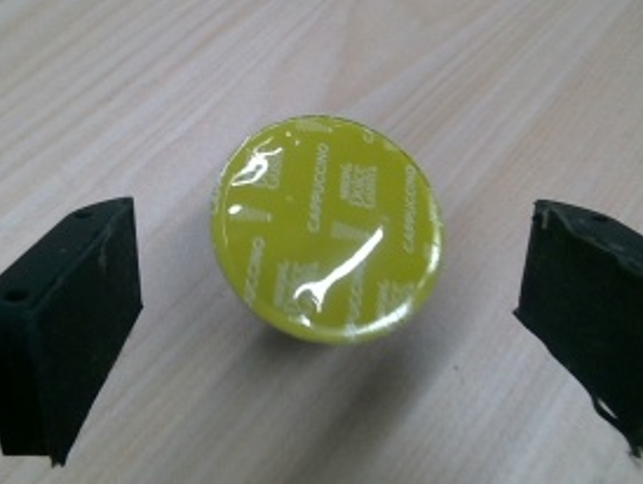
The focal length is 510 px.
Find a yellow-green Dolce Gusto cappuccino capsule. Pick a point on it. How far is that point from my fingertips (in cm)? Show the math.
Where the fingertips would meet: at (329, 236), depth: about 11.4 cm
Yellow-green Dolce Gusto cappuccino capsule: at (325, 222), depth: about 11.3 cm
Forward = object depth - fingertip depth = 11.3 - 11.4 = -0.1 cm
Right of the fingertips: about -0.1 cm
Down from the fingertips: about -0.3 cm
Distance = sqrt(forward^2 + right^2 + down^2) = sqrt((-0.1)^2 + (-0.1)^2 + (-0.3)^2) = 0.3 cm
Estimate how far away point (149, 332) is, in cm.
13.6
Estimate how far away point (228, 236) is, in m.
0.112
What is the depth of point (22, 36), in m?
0.182
